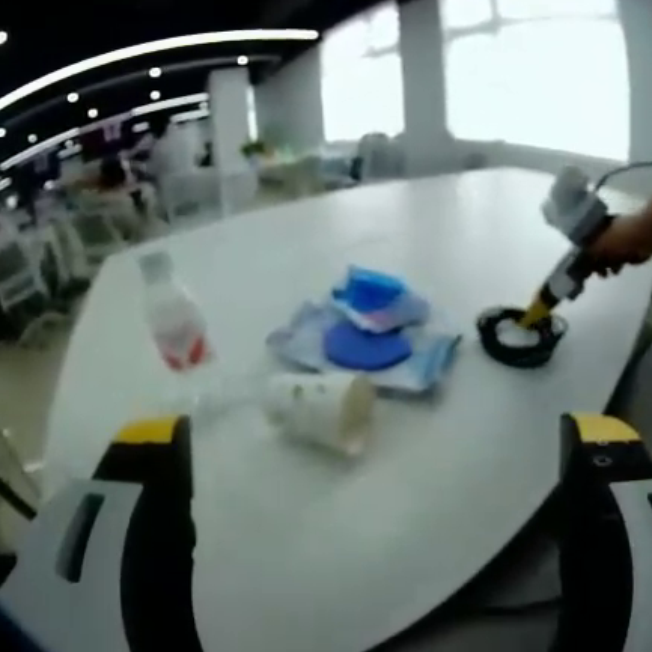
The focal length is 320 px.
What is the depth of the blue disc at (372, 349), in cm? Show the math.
Actual size ≈ 10.1 cm
Edge pixels: (324, 340), (407, 357)
Size in pixels = √((407 - 324)² + (357 - 340)²) = 85 px
Distance from the camera = focal length · actual size / size in pixels = 320 · 10.1 / 85 = 38.0 cm
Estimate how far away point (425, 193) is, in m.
1.205
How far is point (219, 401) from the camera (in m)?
0.305
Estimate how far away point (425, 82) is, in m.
2.825
